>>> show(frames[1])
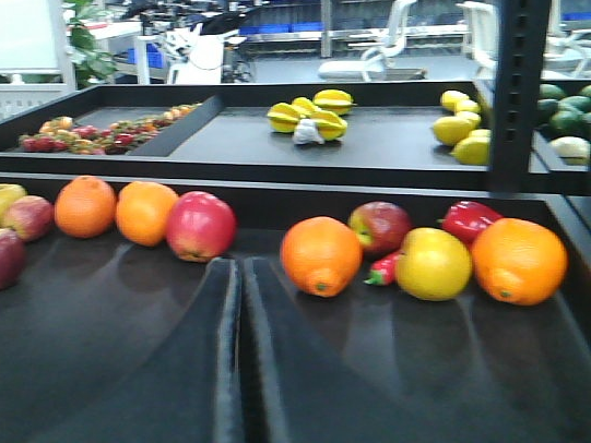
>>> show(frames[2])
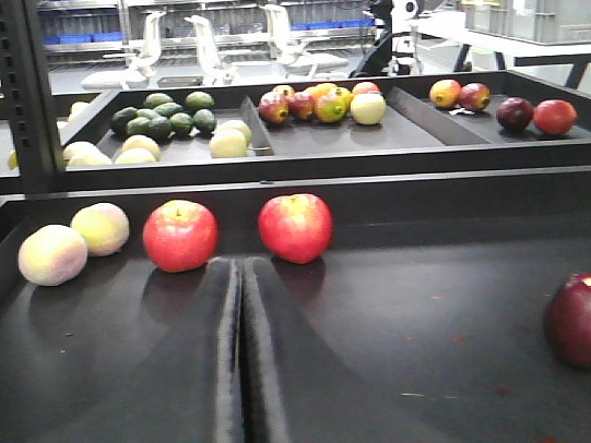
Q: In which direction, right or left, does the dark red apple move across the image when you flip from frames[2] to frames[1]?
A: left
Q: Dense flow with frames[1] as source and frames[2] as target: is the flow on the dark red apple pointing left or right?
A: right
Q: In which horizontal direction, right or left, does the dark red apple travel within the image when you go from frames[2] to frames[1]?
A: left
